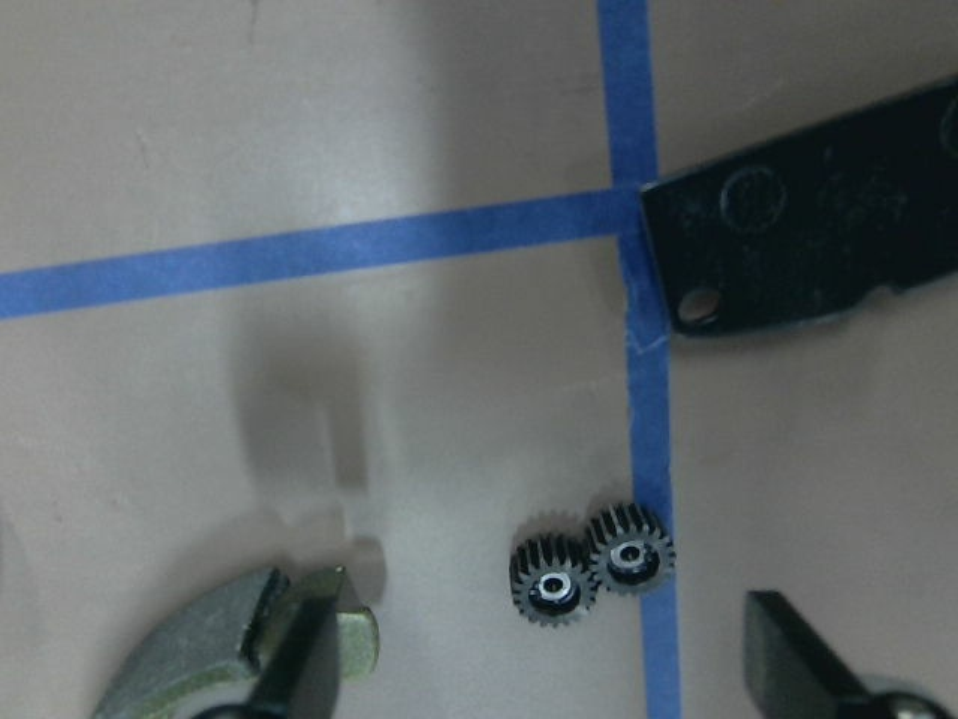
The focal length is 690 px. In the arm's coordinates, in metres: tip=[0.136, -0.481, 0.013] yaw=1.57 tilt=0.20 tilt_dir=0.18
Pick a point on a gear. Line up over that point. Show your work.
Gear: pixel (626, 539)
Spot straight below the gripper: (531, 577)
Error right in the image ≈ 0.023 m
Error up in the image ≈ 0.011 m
Image right, in the arm's axes = (cos(yaw), sin(yaw)) = (cos(1.57), sin(1.57)) = (0.001, 1.000)
Image up, in the arm's axes = (-sin(yaw), cos(yaw)) = (-1.000, 0.001)
Move = error right × image right + error up × image up = 0.023 × (0.001, 1.000) + 0.011 × (-1.000, 0.001) = (-0.011, 0.023) m
Goal = tip + move = (0.136, -0.481) + (-0.011, 0.023) = (0.125, -0.458) m
Length of the move = √((-0.011)² + 0.023²) = 0.025 m
Lined up already (within 0.02 m)? 0.025 ≥ 0.02, so no
